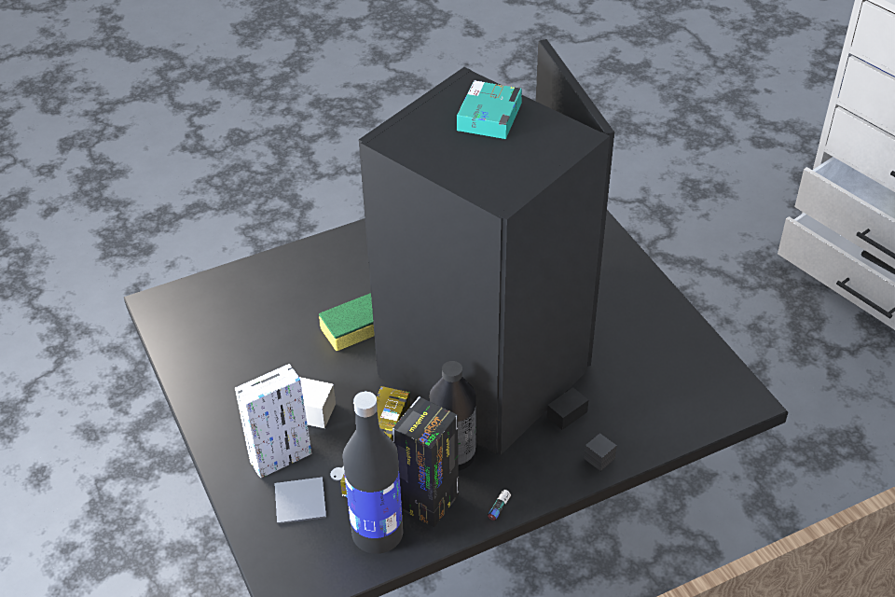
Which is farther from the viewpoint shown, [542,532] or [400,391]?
[542,532]

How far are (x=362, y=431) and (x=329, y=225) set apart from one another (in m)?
1.73

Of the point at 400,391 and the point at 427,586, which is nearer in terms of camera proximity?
the point at 400,391

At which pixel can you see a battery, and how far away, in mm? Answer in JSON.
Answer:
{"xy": [499, 505], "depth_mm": 1848}

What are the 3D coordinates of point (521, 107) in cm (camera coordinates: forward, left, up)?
(175.8, -10.5, 27.1)

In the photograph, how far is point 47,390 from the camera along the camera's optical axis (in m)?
2.92

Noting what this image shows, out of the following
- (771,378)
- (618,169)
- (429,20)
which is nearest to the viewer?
(771,378)

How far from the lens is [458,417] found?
182.1cm

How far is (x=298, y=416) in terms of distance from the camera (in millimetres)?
1863

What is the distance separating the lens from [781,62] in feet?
12.57

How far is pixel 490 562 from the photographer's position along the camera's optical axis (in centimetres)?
256.9

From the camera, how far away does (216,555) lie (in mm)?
2590

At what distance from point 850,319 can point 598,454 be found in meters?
1.40

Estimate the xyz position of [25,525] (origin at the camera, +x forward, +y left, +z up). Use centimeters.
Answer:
(265.0, 90.5, -48.7)

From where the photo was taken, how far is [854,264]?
2996mm

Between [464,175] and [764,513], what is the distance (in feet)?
4.41

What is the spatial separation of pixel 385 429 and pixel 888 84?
1.56 metres

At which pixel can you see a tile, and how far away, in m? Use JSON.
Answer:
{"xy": [299, 500], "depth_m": 1.871}

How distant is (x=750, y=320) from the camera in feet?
10.01
